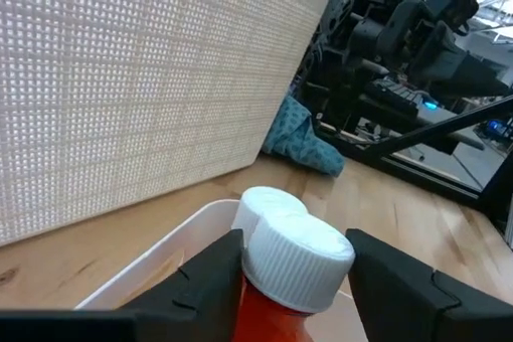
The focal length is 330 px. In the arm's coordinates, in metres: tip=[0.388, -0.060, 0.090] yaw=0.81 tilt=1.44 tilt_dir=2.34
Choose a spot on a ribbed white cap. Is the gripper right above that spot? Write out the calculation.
Ribbed white cap: pixel (289, 277)
Spot straight below the gripper: below the picture
Offset right in the picture ≈ -0.006 m
Offset up in the picture ≈ -0.023 m, after correcting for the viewing angle (in raw pixels, the point is above the landing spot)
Picture right, in the arm's axes = (cos(yaw), sin(yaw)) = (cos(0.81), sin(0.81)) = (0.689, 0.724)
Picture up, in the arm's axes = (-sin(yaw), cos(yaw)) = (-0.724, 0.689)
Move = offset right × picture right + offset up × picture up = -0.006 × (0.689, 0.724) + (-0.023) × (-0.724, 0.689) = (0.013, -0.020) m
New position = tip + move = (0.388, -0.060) + (0.013, -0.020) = (0.401, -0.080) m
Distance to move = √(0.013² + (-0.020)²) = 0.024 m
Lined up (within 0.02 m)? 0.024 ≥ 0.02, so no
